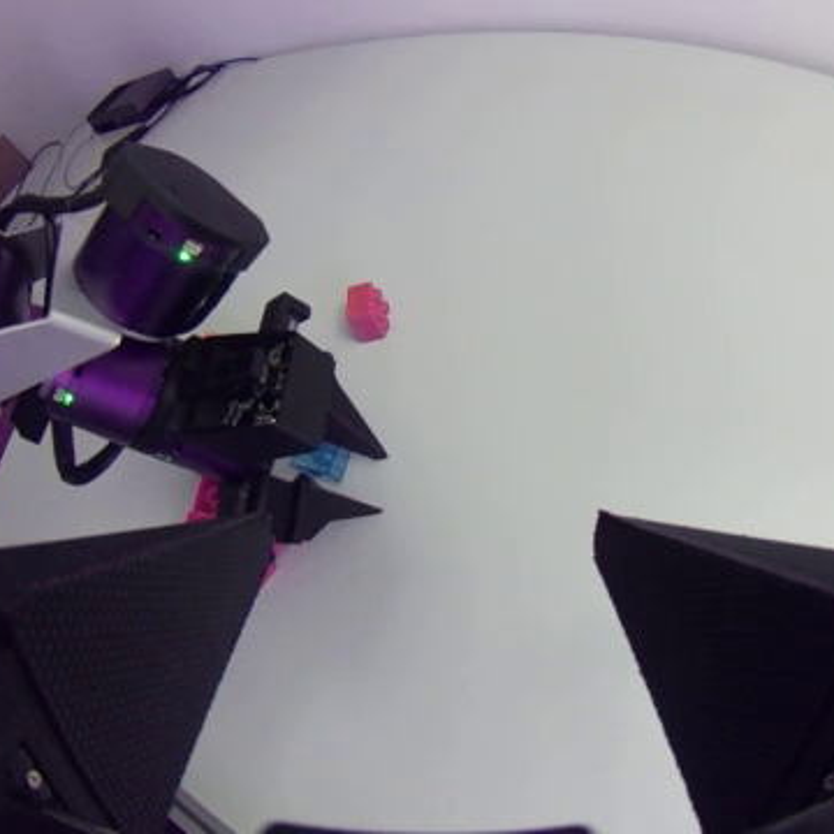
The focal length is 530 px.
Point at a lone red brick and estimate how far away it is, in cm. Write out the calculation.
Pixel: (364, 311)
Edge pixels: (366, 283), (366, 341)
Size in the image = 341 - 283 = 58 px
Physical size: about 4.3 cm
Distance = focal length * physical size / size in the image = 530 * 4.3 / 58 = 39.3 cm
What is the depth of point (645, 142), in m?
0.42
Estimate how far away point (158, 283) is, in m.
0.16
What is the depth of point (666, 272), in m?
0.35
